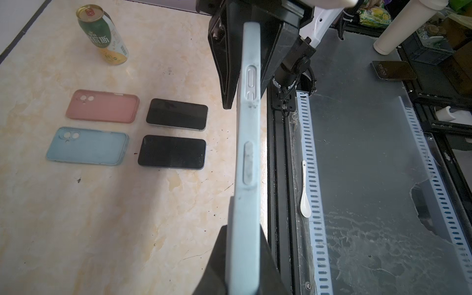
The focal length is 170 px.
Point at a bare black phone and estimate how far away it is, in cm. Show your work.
Location: (166, 152)
Opposite edges: (140, 150), (204, 155)
Apparent size = √((204 - 140)² + (155 - 150)²) = 64 px
True size ≈ 14.8 cm
Distance = focal length · true size / apparent size = 170 · 14.8 / 64 = 39.3 cm
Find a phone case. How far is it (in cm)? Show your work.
Location: (77, 145)
Opposite edges: (85, 163), (89, 129)
Apparent size = √((89 - 85)² + (163 - 129)²) = 34 px
True size ≈ 7.5 cm
Distance = focal length · true size / apparent size = 170 · 7.5 / 34 = 37.5 cm
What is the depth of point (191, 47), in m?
0.529
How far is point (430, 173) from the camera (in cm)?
47.2
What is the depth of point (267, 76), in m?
0.160
